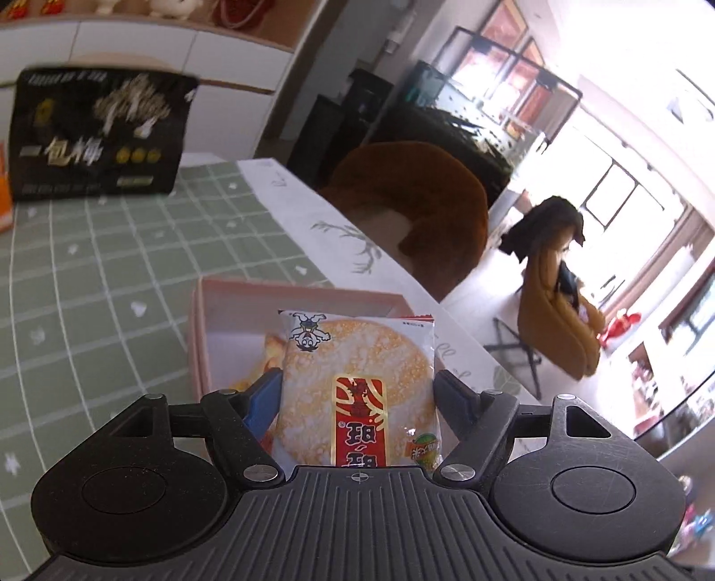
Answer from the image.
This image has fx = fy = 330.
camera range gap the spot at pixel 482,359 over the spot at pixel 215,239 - 0.2 feet.
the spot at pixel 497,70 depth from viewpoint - 7.0 feet.
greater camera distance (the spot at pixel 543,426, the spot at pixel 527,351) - The spot at pixel 527,351.
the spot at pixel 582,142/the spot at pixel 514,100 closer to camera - The spot at pixel 514,100.
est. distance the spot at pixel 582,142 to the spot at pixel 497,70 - 6.2 feet.
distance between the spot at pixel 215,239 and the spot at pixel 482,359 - 1.2 feet.
